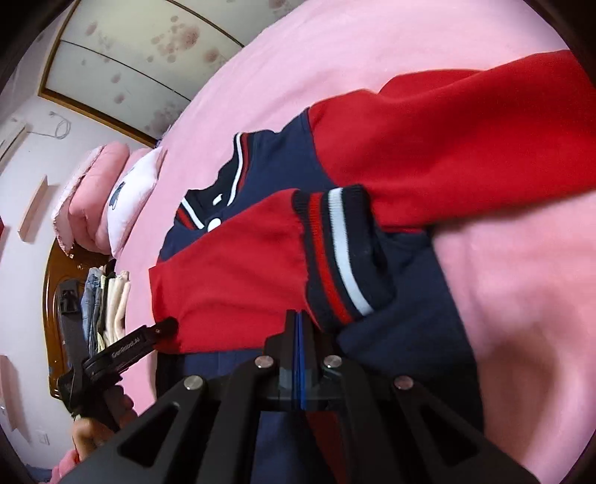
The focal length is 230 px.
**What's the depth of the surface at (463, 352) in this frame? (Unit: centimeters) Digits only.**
6.8

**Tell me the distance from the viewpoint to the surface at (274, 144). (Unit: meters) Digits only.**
0.182

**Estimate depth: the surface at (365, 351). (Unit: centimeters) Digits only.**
9.4

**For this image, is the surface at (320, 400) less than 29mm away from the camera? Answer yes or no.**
no

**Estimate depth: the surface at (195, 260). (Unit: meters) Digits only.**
0.207

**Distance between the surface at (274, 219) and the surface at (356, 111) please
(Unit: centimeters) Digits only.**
9.3

